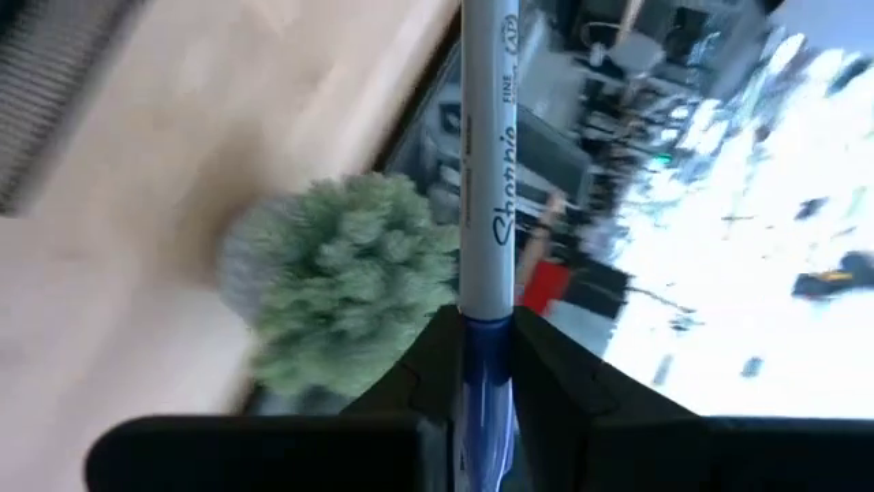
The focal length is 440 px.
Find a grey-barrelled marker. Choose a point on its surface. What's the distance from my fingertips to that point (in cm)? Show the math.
Where the fingertips would meet: pixel (481, 323), depth ≈ 10.9 cm
Grey-barrelled marker: pixel (488, 179), depth ≈ 9.5 cm
Ahead = object depth - fingertip depth = 9.5 - 10.9 = -1.4 cm
Right of the fingertips ≈ 0.0 cm
Down from the fingertips ≈ -3.3 cm
Straight-line distance = sqrt(ahead^2 + right^2 + down^2) = sqrt((-1.4)^2 + 0.0^2 + (-3.3)^2) = 3.6 cm
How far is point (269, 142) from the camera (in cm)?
28.5
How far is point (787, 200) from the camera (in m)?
3.594
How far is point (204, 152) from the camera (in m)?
0.244
